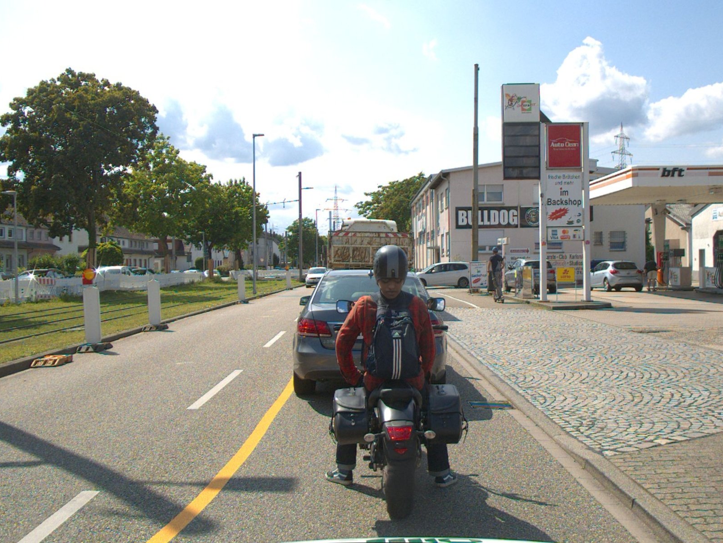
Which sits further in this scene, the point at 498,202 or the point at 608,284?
the point at 498,202

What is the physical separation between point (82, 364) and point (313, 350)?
6166mm

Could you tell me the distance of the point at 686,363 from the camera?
1031 cm

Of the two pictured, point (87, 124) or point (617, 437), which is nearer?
point (617, 437)

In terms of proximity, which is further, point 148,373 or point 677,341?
point 677,341

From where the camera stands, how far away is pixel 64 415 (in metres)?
7.97

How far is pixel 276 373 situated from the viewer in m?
10.6

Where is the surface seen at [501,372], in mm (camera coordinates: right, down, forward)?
(2056, 1404, 10661)

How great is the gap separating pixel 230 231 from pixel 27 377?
63.9m

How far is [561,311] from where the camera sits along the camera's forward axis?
2206 cm

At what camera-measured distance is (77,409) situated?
8355 mm

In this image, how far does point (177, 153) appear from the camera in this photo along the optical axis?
203 ft

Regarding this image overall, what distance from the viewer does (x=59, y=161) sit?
38.1 metres

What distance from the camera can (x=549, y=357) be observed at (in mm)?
11811

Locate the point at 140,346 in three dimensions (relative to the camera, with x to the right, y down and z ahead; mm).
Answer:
(-4469, 1440, 14905)

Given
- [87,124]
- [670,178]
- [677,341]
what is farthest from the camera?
[87,124]

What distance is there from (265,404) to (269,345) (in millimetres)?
6003

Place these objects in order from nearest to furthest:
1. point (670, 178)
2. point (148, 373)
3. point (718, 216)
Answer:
point (148, 373) → point (670, 178) → point (718, 216)

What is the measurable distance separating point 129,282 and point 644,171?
105 ft

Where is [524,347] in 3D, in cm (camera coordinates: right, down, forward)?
(299, 132, 1329)

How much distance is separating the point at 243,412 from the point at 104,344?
7.76 metres

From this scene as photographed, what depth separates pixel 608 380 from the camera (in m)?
9.31

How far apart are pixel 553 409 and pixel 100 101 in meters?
37.3
